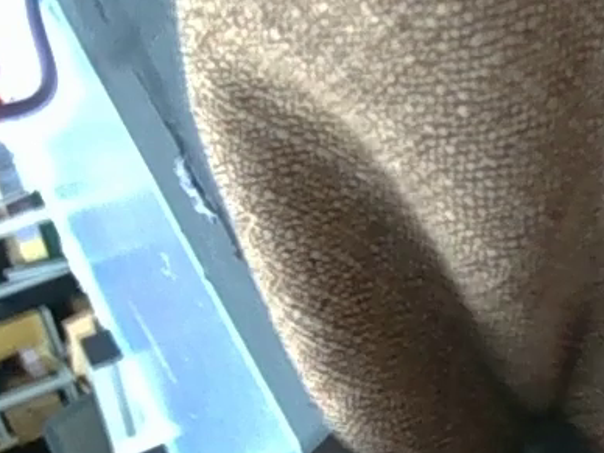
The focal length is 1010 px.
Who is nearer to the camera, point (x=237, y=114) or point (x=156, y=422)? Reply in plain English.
Point (x=237, y=114) is closer.

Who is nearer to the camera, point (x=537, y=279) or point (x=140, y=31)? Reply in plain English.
Point (x=537, y=279) is closer.

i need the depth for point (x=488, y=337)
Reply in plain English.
I'd estimate 11.5 centimeters.

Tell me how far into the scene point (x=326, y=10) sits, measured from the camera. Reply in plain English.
I'd say 10.1 centimeters.

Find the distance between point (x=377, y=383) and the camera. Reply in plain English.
It's roughly 11.5 centimeters from the lens.

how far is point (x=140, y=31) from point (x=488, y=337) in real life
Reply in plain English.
They're about 25.4 centimeters apart.

